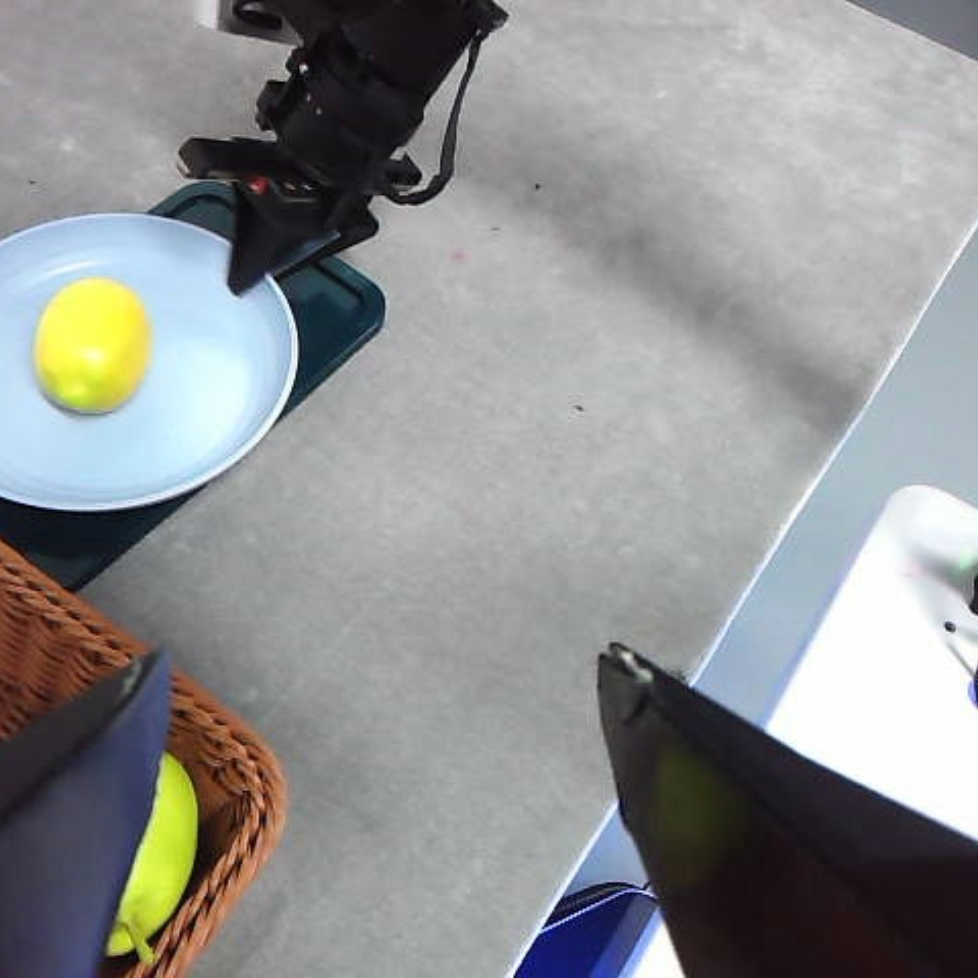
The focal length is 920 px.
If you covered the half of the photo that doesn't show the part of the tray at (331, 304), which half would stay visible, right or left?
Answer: Left.
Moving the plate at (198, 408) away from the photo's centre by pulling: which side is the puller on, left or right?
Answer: Left.
